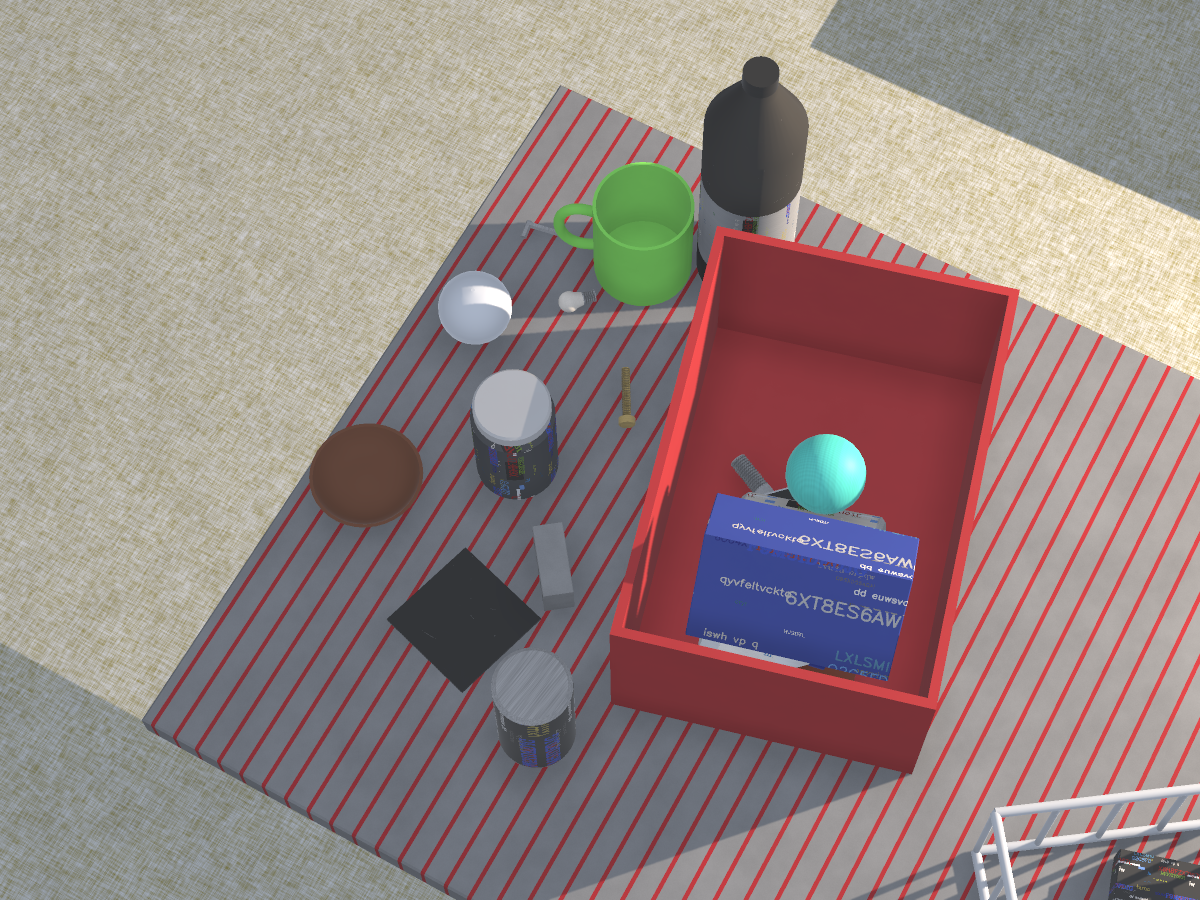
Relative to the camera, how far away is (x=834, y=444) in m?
1.94

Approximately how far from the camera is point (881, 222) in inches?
116.09

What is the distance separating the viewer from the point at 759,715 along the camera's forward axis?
1942 mm

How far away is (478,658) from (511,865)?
7.19 inches

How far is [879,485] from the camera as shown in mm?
2089

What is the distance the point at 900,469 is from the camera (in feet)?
6.87

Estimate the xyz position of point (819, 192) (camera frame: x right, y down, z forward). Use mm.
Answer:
(276, -323, 2968)

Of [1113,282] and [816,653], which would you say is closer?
[816,653]

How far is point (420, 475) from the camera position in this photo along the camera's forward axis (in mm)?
2077

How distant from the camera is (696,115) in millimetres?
3017

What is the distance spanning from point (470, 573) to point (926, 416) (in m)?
0.43

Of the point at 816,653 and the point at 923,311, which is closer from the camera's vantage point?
the point at 816,653

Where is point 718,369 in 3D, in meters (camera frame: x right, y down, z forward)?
(0.107, -0.073, 2.139)

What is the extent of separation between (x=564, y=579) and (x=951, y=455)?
36.8 centimetres

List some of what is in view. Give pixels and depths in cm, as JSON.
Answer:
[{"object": "block", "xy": [553, 566], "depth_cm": 202.4}, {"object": "bolt", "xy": [626, 401], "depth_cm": 211.8}]

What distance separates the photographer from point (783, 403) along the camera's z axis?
2.12m

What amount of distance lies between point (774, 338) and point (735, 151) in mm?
248

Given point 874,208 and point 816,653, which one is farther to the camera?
point 874,208
